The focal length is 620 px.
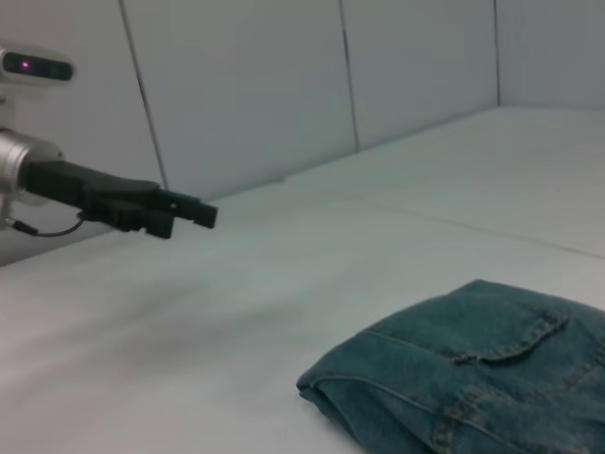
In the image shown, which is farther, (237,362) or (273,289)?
(273,289)

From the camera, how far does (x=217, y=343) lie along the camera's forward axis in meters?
0.575

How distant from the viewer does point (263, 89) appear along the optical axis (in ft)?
3.442

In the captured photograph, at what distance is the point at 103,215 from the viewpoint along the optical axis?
49.9cm

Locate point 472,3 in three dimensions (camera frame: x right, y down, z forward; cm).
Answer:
(34.0, -44.6, 124.5)

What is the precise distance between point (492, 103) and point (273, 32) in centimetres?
55.8

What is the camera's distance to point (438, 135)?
122.7 centimetres

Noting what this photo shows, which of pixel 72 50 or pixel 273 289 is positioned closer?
pixel 273 289

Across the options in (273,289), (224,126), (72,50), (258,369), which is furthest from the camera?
(224,126)

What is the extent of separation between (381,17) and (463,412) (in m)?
0.923

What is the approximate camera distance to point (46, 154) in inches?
20.99

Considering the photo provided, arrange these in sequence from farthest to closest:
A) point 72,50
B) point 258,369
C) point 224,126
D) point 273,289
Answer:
point 224,126
point 72,50
point 273,289
point 258,369

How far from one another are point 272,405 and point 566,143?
30.01 inches

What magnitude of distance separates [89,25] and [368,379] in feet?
2.313

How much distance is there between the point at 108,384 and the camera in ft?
1.765

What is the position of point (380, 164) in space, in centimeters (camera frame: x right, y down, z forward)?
(13.9, -11.2, 110.1)

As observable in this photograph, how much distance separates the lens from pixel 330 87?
3.676ft

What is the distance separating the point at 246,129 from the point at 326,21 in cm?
23.6

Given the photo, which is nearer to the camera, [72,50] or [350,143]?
[72,50]

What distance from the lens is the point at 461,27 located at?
1245 mm

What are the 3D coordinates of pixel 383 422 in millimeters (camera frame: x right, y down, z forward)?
(51, 123, 392)

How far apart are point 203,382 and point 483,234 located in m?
0.374

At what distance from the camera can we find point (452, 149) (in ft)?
3.620
